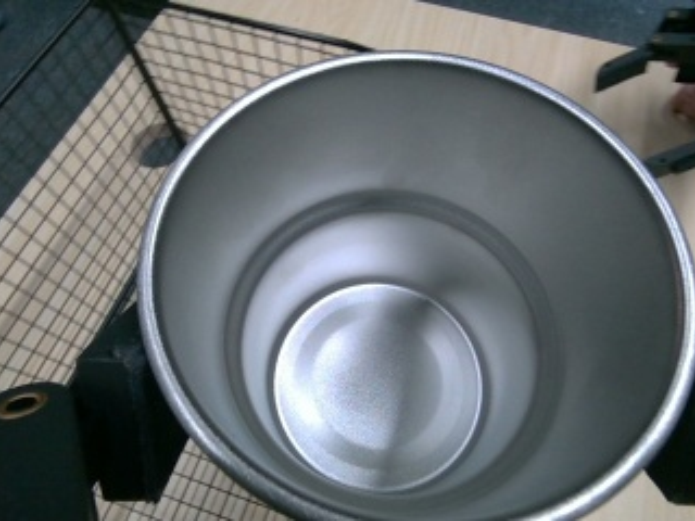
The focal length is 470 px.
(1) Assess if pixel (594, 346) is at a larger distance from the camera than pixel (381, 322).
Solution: no
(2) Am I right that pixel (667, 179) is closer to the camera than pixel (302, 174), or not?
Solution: no
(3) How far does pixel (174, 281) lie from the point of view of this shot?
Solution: 6.6 cm
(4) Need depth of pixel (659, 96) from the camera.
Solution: 42.1 cm
